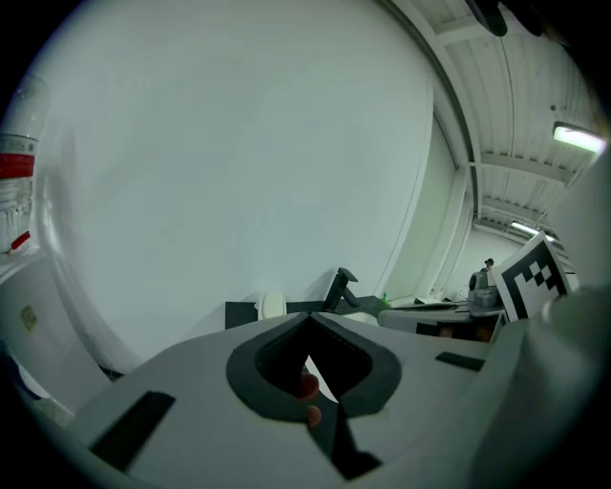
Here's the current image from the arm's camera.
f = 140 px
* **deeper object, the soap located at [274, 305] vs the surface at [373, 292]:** the surface at [373, 292]
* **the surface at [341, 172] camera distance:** 43.7cm
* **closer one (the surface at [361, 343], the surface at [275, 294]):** the surface at [361, 343]
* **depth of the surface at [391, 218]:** 63.3cm
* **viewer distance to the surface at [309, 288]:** 53.9cm
